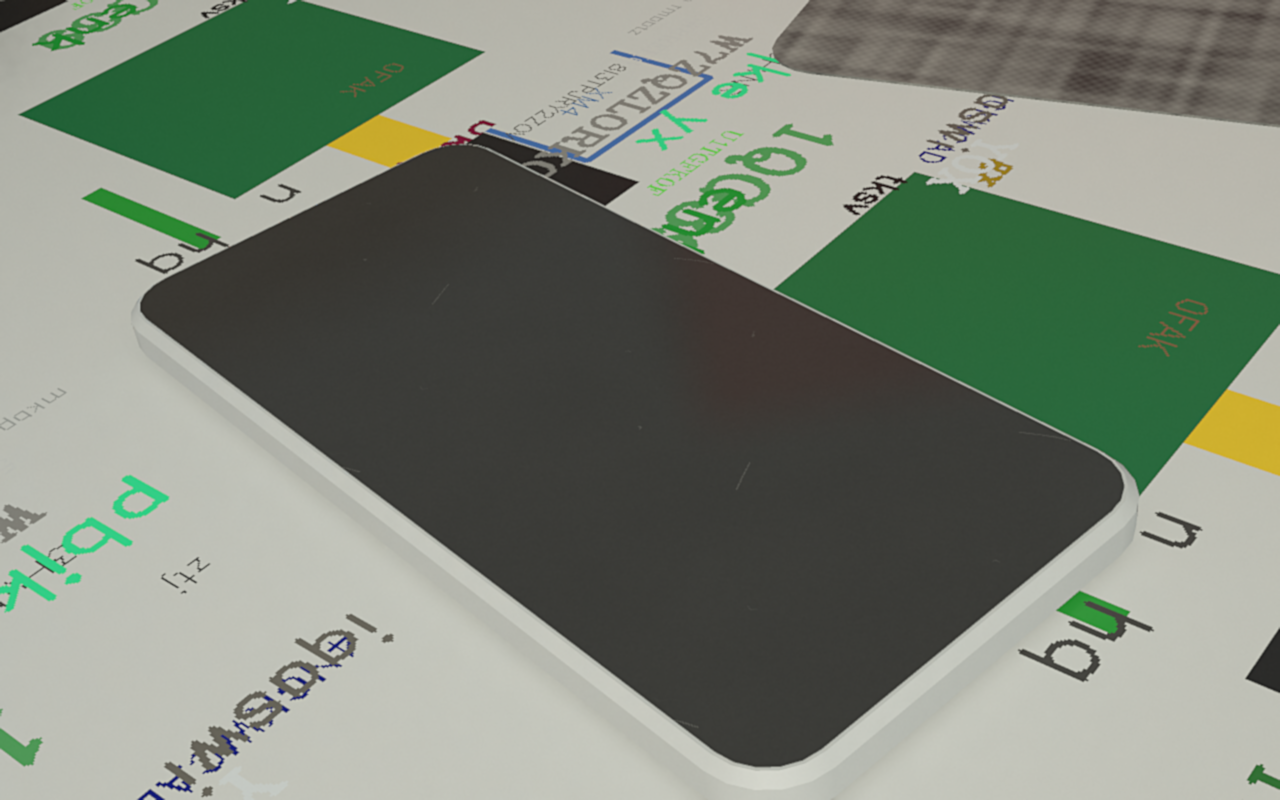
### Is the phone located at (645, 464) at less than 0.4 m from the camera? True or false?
True.

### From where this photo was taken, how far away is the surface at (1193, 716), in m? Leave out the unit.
0.202

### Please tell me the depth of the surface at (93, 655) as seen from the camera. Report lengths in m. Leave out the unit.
0.229

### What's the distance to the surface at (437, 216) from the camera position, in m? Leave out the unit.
0.298

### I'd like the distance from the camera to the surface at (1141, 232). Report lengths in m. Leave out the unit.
0.287

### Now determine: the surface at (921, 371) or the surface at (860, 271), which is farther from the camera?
surface at (860, 271)

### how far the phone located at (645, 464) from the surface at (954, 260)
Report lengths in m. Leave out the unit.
0.079

